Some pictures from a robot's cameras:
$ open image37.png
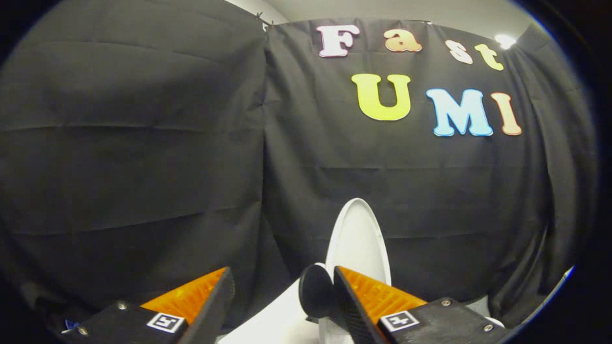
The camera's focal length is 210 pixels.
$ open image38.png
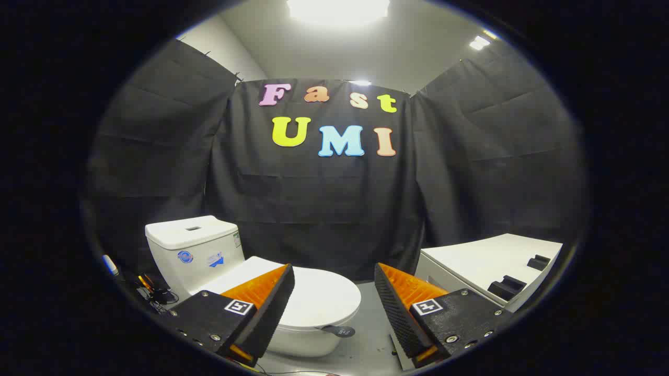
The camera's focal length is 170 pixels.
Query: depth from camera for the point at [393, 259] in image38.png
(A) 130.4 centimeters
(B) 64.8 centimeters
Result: A
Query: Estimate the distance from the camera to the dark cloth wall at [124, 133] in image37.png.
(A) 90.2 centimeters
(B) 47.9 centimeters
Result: B
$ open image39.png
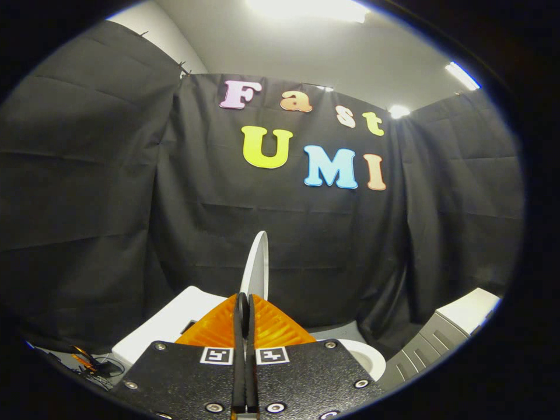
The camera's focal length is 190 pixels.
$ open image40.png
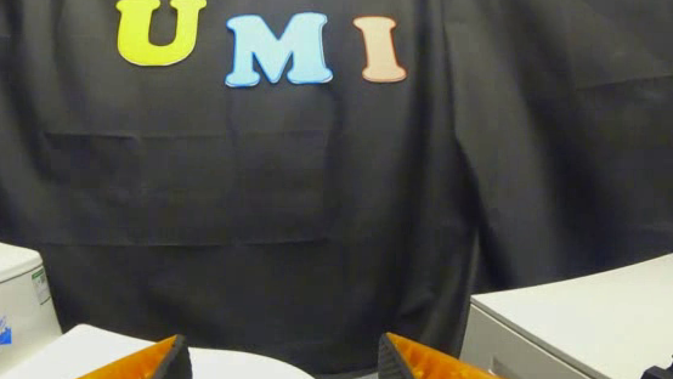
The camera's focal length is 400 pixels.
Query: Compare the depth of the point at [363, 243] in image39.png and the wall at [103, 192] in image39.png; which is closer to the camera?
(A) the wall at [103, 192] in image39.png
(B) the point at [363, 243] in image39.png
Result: A
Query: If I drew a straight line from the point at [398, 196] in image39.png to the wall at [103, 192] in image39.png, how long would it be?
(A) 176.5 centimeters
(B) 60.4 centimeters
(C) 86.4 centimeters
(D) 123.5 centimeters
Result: A
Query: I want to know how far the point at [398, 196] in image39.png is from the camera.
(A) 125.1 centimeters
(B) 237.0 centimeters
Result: A
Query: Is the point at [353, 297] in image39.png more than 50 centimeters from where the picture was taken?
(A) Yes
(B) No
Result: A
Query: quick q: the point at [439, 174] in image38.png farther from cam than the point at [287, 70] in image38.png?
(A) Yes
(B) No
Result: B
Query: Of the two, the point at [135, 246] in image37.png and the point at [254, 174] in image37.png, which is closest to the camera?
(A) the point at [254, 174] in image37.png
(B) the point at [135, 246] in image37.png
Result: B
